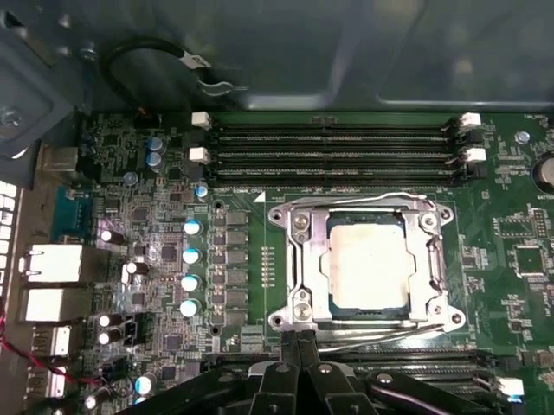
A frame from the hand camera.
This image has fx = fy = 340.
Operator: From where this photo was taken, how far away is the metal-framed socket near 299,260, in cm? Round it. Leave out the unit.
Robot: 18
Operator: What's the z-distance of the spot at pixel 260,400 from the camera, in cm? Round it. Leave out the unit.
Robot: 9
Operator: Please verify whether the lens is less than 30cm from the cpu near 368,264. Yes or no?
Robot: yes
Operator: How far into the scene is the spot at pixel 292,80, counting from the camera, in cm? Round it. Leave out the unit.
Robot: 18
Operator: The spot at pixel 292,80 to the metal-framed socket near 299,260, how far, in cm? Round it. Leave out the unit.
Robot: 10
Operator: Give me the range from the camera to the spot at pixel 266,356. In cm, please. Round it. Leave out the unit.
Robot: 17
